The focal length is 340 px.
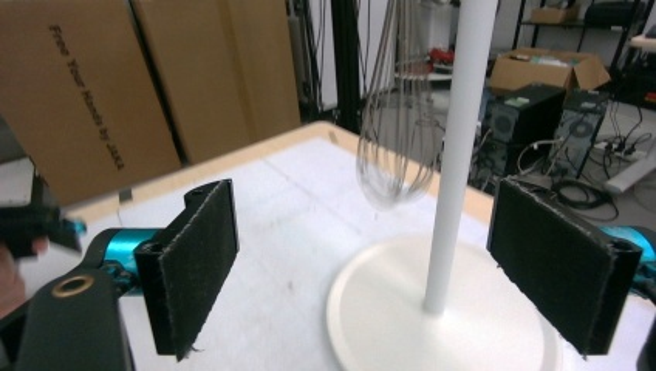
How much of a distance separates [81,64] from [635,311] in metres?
2.004

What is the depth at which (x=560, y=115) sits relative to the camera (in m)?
1.525

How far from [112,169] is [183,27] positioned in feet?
2.796

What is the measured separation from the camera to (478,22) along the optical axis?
0.181 m

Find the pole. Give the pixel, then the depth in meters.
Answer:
(455, 155), 0.229 meters

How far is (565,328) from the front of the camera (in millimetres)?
74

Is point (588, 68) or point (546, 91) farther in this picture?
point (588, 68)

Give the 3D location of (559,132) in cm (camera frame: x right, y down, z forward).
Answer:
(107.5, -24.5, 155.1)

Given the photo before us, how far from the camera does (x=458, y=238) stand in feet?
1.303

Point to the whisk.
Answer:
[395,147]

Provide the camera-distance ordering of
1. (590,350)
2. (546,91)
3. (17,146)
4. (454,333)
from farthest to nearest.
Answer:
(17,146)
(546,91)
(454,333)
(590,350)

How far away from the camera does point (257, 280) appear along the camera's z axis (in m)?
0.383

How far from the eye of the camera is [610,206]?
4.894ft

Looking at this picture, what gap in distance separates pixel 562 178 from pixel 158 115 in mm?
2094

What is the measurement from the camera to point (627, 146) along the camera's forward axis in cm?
183.5

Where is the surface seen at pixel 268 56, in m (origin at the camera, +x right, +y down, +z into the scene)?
(-0.345, -0.744, 1.944)

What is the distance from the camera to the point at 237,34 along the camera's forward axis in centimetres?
180.0

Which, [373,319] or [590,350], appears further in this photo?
[373,319]

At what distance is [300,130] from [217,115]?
51.97 inches
